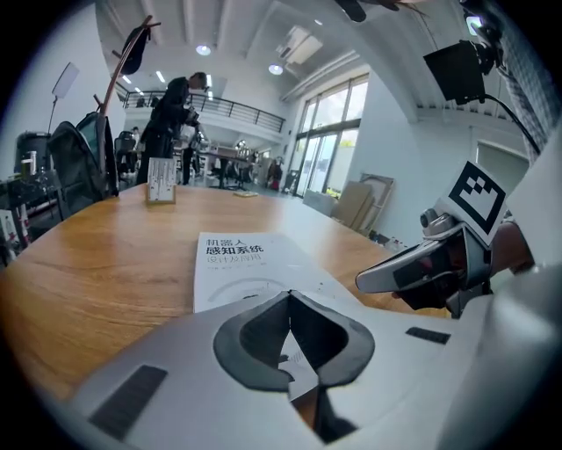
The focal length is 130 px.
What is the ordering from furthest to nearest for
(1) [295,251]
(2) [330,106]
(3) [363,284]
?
(2) [330,106] > (1) [295,251] > (3) [363,284]

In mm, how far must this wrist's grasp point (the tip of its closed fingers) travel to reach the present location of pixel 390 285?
99

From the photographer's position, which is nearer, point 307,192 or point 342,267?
point 342,267

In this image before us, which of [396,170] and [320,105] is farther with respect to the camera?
[320,105]

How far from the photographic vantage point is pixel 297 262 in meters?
0.218

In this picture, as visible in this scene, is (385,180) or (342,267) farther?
(385,180)

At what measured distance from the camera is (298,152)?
4.701 meters

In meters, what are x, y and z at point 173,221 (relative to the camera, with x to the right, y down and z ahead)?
(-0.266, -0.010, 0.257)

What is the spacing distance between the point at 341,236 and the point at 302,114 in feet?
19.643

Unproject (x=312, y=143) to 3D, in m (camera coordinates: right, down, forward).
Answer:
(0.882, -2.817, 4.130)

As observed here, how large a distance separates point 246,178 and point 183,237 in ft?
10.337

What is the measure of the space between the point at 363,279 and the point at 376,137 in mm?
3264

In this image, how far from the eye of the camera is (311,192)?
3172 millimetres

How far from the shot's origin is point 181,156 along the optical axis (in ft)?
6.932

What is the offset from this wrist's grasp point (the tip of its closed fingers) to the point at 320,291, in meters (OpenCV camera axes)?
(0.038, 0.034, 0.053)

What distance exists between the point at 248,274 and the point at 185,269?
8.7cm

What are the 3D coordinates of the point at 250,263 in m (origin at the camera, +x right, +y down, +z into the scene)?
(-0.053, 0.056, 0.188)

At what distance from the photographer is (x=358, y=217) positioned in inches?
92.03

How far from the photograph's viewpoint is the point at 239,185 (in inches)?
124.33

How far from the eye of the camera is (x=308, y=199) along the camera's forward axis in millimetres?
3257

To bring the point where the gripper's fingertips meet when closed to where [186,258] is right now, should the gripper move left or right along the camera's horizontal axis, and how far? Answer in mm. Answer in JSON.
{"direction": "left", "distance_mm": 156}

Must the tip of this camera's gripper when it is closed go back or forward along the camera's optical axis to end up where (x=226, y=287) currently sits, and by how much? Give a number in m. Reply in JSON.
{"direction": "forward", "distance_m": 0.026}

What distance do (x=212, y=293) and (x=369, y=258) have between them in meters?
0.365

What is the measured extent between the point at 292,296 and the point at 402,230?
260.9 centimetres

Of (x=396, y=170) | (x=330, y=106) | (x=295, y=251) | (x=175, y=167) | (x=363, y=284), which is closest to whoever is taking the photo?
(x=363, y=284)

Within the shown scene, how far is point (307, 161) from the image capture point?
14.242ft

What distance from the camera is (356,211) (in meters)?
2.348
